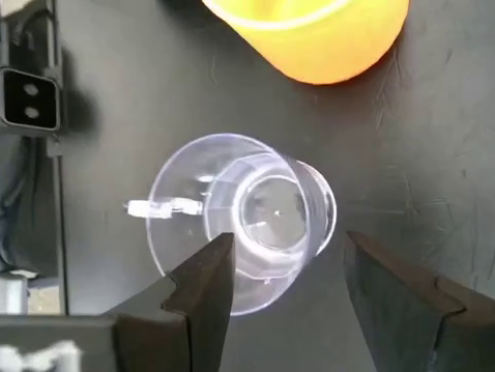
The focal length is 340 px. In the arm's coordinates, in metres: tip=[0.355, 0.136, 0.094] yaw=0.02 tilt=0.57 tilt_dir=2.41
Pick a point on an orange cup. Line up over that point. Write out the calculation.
Orange cup: at (317, 31)
Going straight down, the gripper lands at: (344, 222)
Gap right in the image ≈ 0.006 m (measured parallel to the ground, though from here the point appears left of the landing spot)
Gap up in the image ≈ 0.077 m
Image right, in the arm's axes = (cos(yaw), sin(yaw)) = (cos(0.02), sin(0.02)) = (1.000, 0.020)
Image up, in the arm's axes = (-sin(yaw), cos(yaw)) = (-0.020, 1.000)
Move = gap right · image right + gap up · image up = 0.006 · (1.000, 0.020) + 0.077 · (-0.020, 1.000) = (0.004, 0.077) m
Goal = tip + move = (0.355, 0.136) + (0.004, 0.077) = (0.359, 0.213) m
Distance to move = √(0.004² + 0.077²) = 0.077 m
Lined up before the move (within 0.02 m)? 0.077 ≥ 0.02, so no
